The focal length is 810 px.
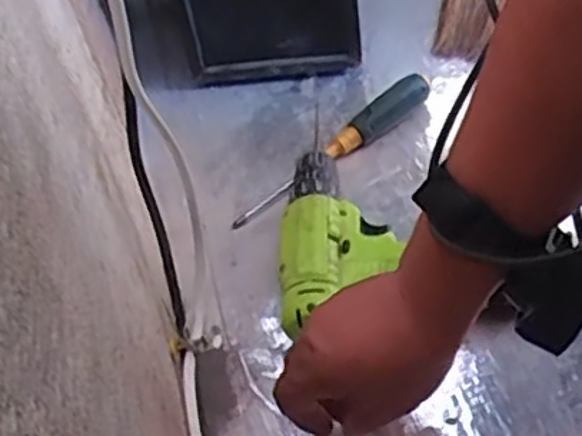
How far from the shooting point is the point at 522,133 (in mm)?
355

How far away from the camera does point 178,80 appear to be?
2.761 ft

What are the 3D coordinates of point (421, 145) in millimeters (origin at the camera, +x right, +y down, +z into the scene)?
(120, -66, 726)

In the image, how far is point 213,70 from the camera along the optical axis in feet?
2.632

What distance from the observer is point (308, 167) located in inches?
25.97

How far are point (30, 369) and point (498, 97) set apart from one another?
0.750 feet

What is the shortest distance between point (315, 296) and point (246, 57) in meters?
0.311

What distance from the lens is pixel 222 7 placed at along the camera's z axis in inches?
29.75

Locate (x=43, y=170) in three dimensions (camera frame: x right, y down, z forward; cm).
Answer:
(-9.7, -1.9, 33.3)

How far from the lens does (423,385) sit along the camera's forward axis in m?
0.445

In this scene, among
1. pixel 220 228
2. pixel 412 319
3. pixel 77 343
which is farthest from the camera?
pixel 220 228

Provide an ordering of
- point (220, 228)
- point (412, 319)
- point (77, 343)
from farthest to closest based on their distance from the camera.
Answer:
point (220, 228) > point (412, 319) > point (77, 343)

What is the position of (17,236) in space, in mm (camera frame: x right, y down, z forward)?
(-85, 6, 266)

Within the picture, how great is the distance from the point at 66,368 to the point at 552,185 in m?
0.222

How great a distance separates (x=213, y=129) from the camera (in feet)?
2.594

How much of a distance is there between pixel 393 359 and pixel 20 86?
0.237 metres

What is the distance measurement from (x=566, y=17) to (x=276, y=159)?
431 millimetres

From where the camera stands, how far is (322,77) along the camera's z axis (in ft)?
2.638

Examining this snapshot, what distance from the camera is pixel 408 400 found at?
45.0 cm

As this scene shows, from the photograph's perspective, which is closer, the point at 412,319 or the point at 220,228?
the point at 412,319

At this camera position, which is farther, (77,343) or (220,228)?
(220,228)

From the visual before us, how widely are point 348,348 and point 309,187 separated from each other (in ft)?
0.705

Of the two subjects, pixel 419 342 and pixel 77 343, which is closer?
pixel 77 343
